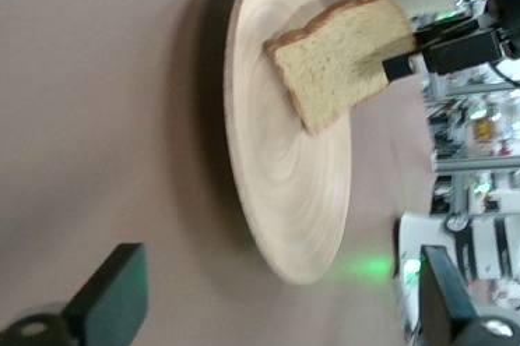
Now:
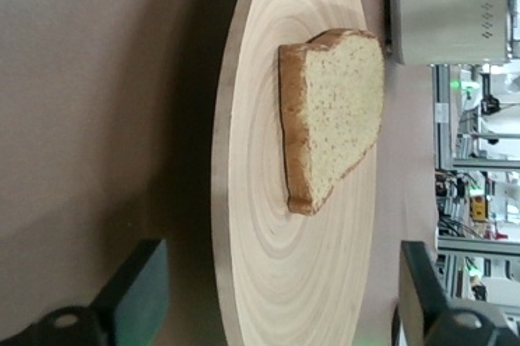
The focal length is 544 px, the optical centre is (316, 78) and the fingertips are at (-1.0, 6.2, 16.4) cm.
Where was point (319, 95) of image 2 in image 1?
[303, 67]
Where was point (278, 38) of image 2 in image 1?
[260, 39]
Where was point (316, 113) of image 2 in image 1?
[302, 79]
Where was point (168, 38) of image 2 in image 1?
[189, 58]
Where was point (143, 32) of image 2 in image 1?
[174, 60]
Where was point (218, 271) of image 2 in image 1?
[241, 198]
